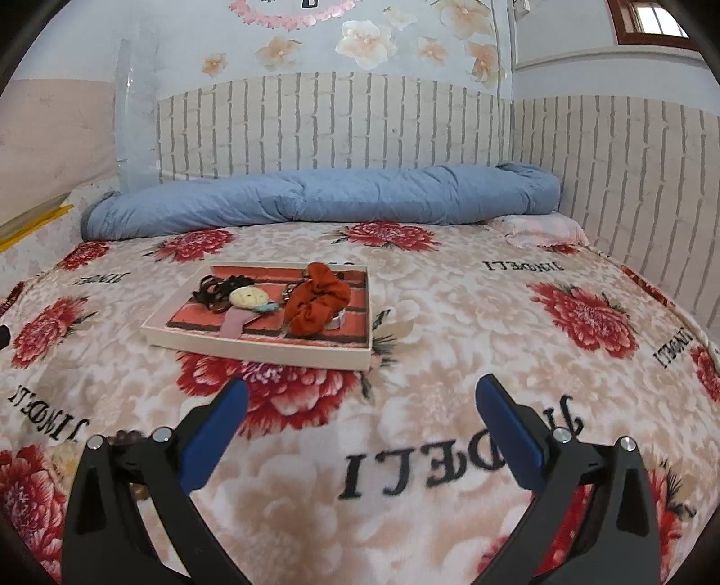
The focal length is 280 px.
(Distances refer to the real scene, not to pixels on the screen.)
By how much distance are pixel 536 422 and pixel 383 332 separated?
0.328m

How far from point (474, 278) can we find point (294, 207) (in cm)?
58.9

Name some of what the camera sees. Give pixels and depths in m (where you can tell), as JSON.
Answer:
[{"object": "rolled blue duvet", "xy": [324, 200], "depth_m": 0.842}, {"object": "shallow cream box", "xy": [252, 346], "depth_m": 0.309}, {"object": "brick-pattern headboard wall", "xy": [341, 126], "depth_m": 1.092}, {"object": "cream doll-face charm", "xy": [246, 298], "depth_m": 0.382}, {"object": "black hair tie", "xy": [216, 288]}, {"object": "orange scrunchie", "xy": [317, 299], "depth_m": 0.364}]

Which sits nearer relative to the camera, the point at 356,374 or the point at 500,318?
the point at 356,374

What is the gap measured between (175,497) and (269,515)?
18.2 cm

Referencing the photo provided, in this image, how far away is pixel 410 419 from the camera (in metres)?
0.265

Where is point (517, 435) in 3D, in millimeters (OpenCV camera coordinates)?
(51, 45, 71)

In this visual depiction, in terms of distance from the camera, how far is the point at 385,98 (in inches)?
41.01

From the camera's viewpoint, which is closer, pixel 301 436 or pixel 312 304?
pixel 301 436

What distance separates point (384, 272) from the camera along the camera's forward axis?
21.90 inches

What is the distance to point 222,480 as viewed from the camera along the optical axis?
185 mm

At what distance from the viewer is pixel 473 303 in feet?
1.498

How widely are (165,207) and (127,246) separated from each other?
20.3 cm

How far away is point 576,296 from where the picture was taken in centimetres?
50.5

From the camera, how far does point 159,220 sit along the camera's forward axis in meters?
0.757

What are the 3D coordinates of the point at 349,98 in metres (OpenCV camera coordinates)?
(-0.050, -0.891, 1.028)

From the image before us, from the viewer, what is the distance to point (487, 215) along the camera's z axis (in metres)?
0.880

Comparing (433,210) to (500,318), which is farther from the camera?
(433,210)
